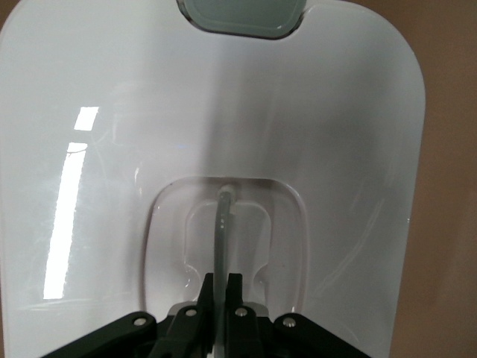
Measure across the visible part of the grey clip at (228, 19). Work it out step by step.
Real size ≈ 7.0 cm
Edges: (187, 19), (301, 19)
Size in the image = 301 - 187 = 114 px
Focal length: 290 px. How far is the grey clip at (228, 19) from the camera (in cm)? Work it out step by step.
Distance = focal length · real size / size in the image = 290 · 7.0 / 114 = 17.8 cm
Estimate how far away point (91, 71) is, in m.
0.163
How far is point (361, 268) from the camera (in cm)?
21.3
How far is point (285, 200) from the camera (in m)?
0.197
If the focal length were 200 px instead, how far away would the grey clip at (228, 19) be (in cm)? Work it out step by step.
Distance = focal length · real size / size in the image = 200 · 7.0 / 114 = 12.3 cm
